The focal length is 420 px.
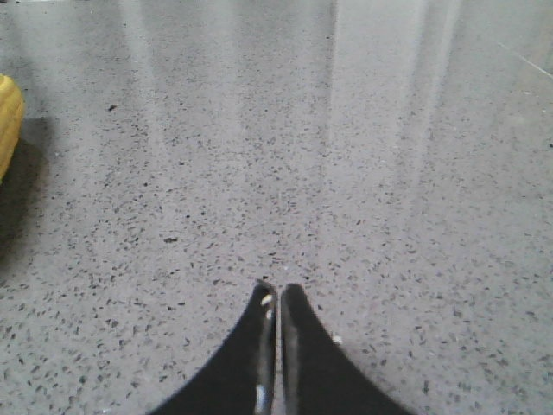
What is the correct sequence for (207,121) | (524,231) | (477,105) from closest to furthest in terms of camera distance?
(524,231) → (207,121) → (477,105)

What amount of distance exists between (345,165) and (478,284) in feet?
0.321

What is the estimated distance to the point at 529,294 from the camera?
0.550 ft

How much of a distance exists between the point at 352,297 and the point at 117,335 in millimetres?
88

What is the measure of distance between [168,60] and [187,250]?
247mm

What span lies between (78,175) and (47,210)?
0.031 metres

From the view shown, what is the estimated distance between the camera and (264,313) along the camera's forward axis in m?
0.095

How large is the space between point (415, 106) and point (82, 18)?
15.37 inches

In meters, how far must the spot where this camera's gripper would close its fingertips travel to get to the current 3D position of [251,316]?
0.026

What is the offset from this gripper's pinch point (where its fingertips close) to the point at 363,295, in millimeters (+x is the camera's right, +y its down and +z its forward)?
(32, 6, 49)

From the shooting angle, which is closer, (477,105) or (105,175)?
(105,175)

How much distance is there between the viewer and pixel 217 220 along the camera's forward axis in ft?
0.662

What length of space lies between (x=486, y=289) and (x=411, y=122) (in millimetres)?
144

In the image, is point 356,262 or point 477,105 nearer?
point 356,262

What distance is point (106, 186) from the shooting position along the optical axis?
224mm

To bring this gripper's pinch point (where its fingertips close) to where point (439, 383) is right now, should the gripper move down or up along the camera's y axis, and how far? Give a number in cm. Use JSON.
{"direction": "down", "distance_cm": 2.8}

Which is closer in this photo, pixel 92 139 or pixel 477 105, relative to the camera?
pixel 92 139

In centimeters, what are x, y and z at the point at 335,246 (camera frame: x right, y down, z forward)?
(2.5, 2.2, 18.8)

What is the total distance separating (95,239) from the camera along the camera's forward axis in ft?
0.628

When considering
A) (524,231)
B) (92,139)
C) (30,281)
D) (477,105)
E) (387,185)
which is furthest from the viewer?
(477,105)

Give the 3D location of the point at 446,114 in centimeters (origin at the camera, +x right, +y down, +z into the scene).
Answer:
(11.5, -5.8, 29.5)

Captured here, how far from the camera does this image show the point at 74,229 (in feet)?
0.643

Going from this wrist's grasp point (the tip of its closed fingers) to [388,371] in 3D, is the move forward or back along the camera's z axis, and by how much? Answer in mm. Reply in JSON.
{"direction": "forward", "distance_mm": 24}

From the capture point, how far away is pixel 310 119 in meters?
0.287

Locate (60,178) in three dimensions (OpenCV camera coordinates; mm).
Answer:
(-117, -11, 229)

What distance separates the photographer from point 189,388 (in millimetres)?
68

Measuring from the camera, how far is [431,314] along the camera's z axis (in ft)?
0.522
